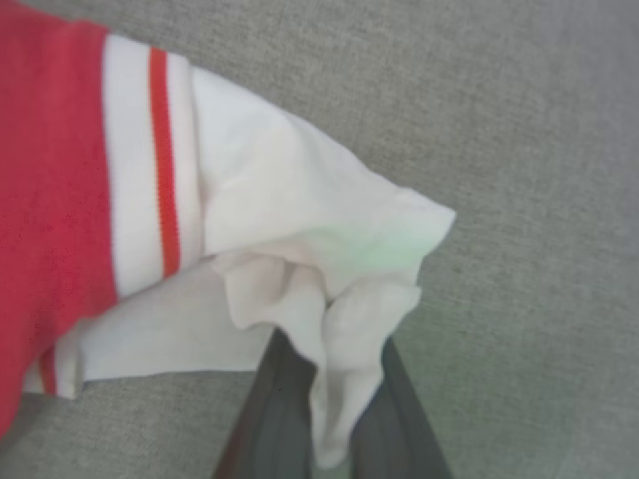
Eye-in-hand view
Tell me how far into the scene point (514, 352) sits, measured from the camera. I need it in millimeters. Approximately 113 mm
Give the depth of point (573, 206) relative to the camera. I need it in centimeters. Approximately 11.8 cm
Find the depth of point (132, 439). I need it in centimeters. Approximately 9.5 cm
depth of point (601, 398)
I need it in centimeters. Approximately 12.0 cm
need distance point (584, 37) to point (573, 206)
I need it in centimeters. Approximately 7.0 cm
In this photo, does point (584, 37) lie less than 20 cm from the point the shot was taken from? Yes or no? Yes
